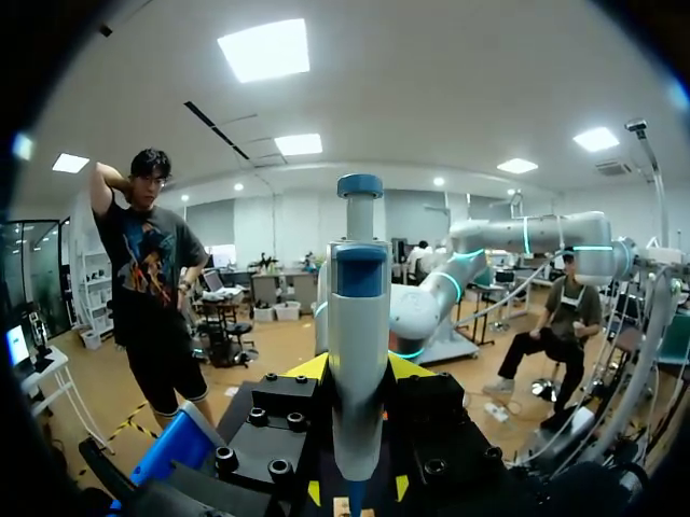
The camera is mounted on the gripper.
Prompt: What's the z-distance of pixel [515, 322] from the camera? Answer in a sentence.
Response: The camera is separated from pixel [515, 322] by 2.92 metres.

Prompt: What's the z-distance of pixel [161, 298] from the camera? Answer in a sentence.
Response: The camera is separated from pixel [161, 298] by 0.73 metres.

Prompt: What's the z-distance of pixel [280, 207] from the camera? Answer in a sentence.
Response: The camera is separated from pixel [280, 207] by 5.10 metres.

